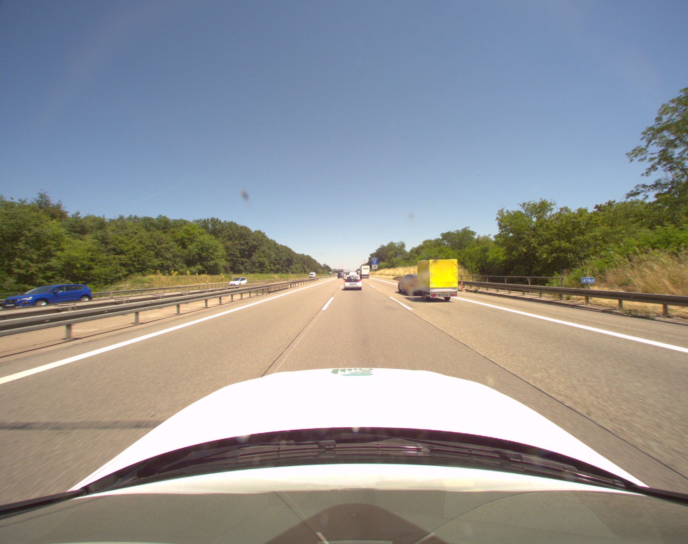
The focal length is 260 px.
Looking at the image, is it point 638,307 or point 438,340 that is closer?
point 438,340

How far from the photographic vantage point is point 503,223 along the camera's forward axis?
111 feet

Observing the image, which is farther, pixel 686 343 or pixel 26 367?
pixel 686 343

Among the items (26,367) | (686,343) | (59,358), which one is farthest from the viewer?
(686,343)

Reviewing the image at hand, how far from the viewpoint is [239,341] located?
5954 mm

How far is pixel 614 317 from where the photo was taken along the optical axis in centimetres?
855

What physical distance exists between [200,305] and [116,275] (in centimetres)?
4507

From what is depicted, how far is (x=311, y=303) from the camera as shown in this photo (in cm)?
1350

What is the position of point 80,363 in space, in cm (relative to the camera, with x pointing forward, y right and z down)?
(454, -473, 162)

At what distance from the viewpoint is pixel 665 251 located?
11.9 m

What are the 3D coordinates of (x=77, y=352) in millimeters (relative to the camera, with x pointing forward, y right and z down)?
(5243, -5517, 1641)

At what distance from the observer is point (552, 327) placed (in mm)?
7000

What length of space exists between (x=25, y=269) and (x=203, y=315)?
42.6 m

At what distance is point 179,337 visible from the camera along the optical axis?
6.26m

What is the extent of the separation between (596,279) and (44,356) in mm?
20936

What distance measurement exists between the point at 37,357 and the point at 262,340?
4.10m

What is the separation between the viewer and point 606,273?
13.3m

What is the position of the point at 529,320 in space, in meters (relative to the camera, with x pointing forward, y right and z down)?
(8.13, 5.69, 1.56)

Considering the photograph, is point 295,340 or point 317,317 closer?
point 295,340

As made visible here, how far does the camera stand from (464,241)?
5587cm

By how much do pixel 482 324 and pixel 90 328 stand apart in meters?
11.8

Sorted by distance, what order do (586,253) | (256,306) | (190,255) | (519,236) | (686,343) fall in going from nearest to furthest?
(686,343) → (256,306) → (586,253) → (519,236) → (190,255)

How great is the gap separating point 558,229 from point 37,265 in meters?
64.5
